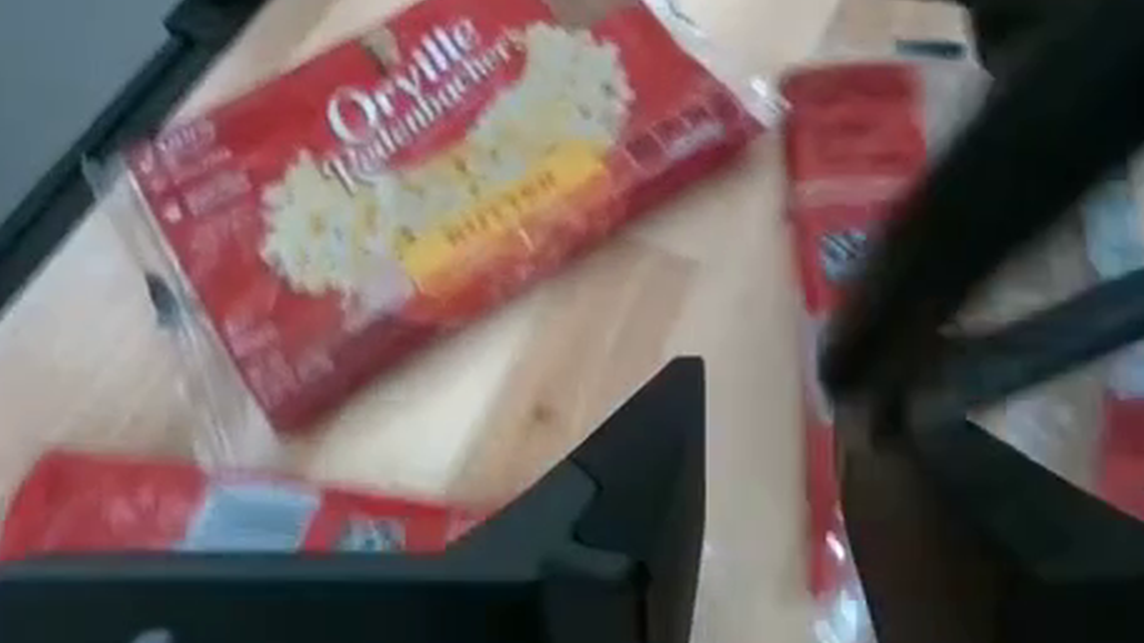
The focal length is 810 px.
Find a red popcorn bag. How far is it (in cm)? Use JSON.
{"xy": [361, 201], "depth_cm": 23.0}
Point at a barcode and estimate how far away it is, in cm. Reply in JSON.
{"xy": [254, 516], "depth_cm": 18.7}
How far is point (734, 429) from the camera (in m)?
0.211
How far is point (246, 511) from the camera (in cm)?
18.8
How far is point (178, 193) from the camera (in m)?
0.232
